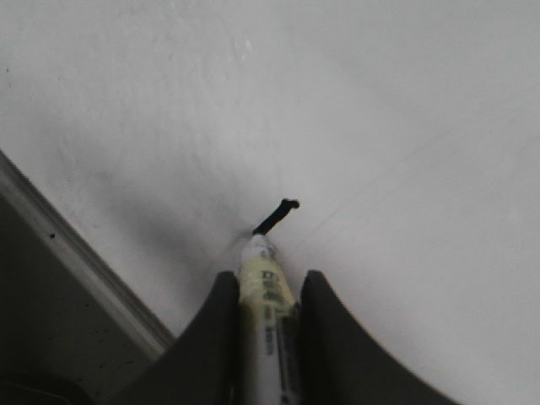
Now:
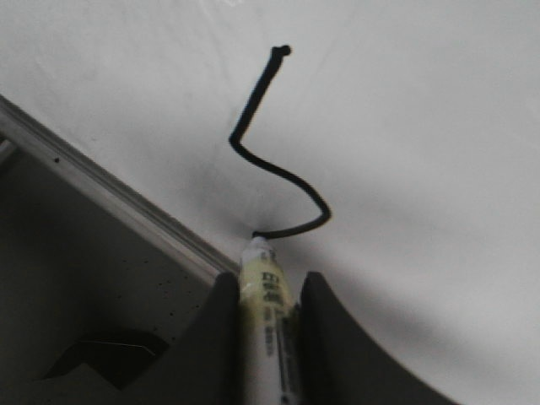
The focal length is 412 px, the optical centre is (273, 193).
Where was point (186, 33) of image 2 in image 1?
[210, 165]
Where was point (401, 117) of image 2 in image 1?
[382, 285]
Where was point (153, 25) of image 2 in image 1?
[181, 150]
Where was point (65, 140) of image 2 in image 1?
[66, 219]
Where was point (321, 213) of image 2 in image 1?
hidden
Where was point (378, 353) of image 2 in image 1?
on the gripper
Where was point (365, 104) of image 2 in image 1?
[354, 265]
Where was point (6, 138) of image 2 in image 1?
[6, 203]
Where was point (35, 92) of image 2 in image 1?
[49, 170]
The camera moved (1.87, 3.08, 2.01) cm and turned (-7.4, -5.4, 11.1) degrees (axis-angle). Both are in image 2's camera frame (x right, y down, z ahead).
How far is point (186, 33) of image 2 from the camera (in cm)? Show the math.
Same point in image 1: (210, 165)
Lens distortion: small
Corrected for the turn = (210, 165) rotated by (7.4, 5.4, -11.1) degrees = (239, 121)
Shift in y = 121 - 33 = 88 px
Pixels from centre = 121 - 193 = -72 px
Depth = (focal length * move down - pixels from centre * move ahead) / shift = (412 * 3.08 - (-72) * 2.01) / 88 = (1268.96 - (-144.72)) / 88 = 1413.68 / 88 = 16.1 cm
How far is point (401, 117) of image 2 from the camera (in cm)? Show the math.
Same point in image 1: (382, 285)
Lens distortion: small
Corrected for the turn = (382, 285) rotated by (7.4, 5.4, -11.1) degrees = (433, 206)
Shift in y = 206 - 117 = 89 px
Pixels from centre = 206 - 193 = 13 px
Depth = (focal length * move down - pixels from centre * move ahead) / shift = (412 * 3.08 - 13 * 2.01) / 89 = (1268.96 - 26.13) / 89 = 1242.83 / 89 = 14.0 cm
